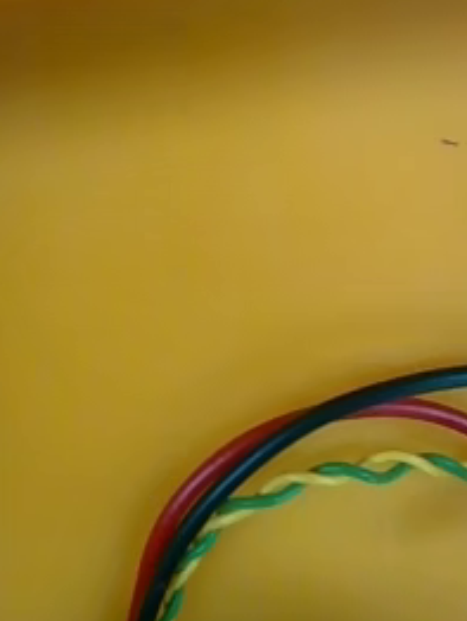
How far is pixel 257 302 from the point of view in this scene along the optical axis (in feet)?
0.286

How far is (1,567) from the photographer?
9.5 cm

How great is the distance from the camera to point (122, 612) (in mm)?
98

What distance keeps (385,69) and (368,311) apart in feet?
0.072

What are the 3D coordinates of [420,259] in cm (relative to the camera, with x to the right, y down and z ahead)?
(1.7, -0.5, 8.7)

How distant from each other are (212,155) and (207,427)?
0.026m

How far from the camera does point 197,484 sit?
0.093 metres

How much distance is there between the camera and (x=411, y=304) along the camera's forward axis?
0.290 ft

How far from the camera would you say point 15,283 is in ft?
0.278

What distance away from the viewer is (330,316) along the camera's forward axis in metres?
0.088

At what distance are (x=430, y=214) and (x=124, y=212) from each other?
0.027 metres

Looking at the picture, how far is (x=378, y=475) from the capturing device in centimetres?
9.3

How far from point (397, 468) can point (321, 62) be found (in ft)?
0.128

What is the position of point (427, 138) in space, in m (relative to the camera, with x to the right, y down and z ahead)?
(0.017, -0.015, 0.084)

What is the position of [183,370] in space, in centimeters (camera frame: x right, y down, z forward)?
(-0.5, 0.6, 8.9)

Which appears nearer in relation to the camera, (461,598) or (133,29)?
(133,29)

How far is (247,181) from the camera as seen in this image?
8.4 cm
